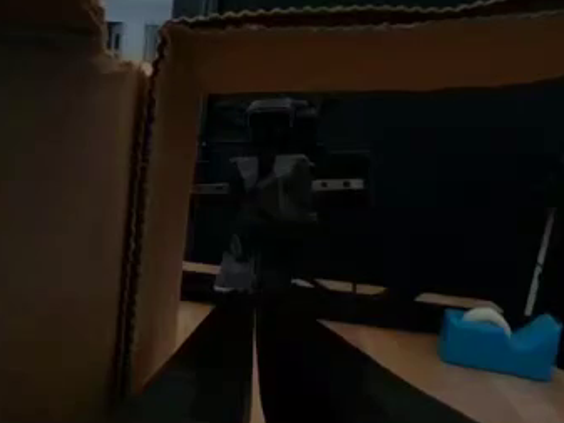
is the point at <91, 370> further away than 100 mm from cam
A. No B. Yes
A
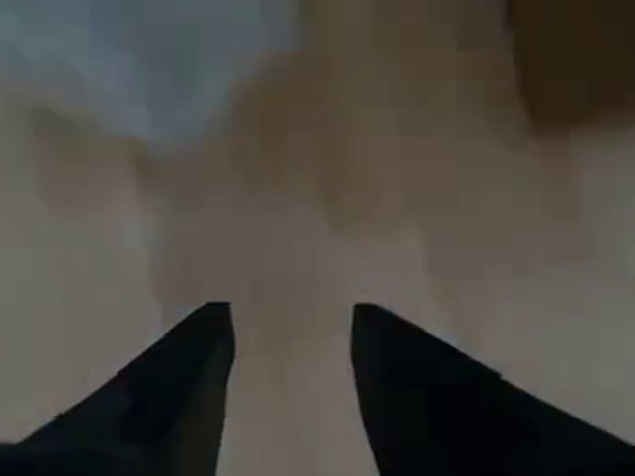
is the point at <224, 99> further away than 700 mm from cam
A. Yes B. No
B
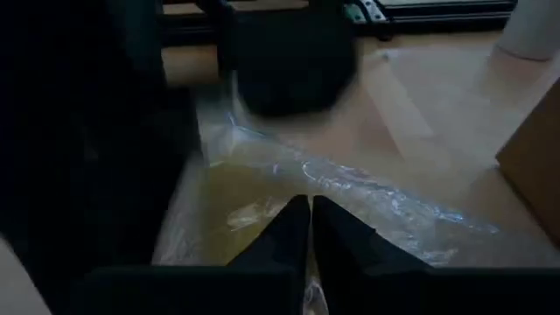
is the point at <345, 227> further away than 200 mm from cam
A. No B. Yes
A
